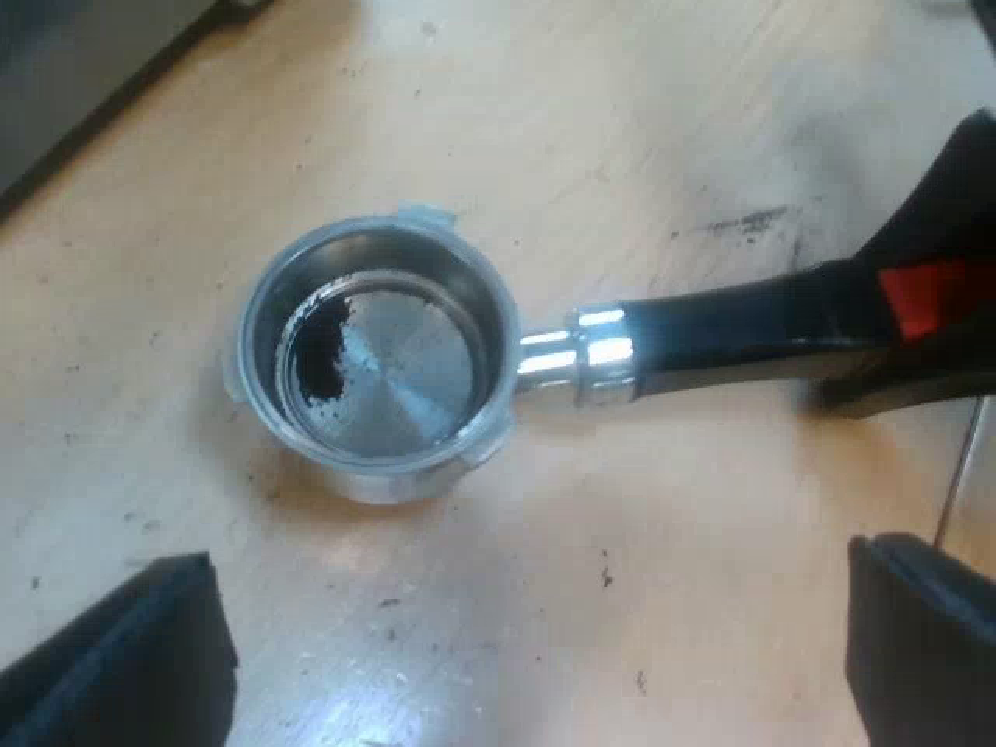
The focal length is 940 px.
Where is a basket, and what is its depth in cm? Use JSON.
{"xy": [372, 249], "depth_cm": 22.0}
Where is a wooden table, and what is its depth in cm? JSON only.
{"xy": [623, 140], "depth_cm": 30.5}
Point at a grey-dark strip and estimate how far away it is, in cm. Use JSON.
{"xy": [94, 78], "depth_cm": 22.4}
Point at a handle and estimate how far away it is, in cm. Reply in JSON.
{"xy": [747, 326], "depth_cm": 23.9}
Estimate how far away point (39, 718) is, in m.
0.079
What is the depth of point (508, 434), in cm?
24.9
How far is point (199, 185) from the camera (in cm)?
25.3
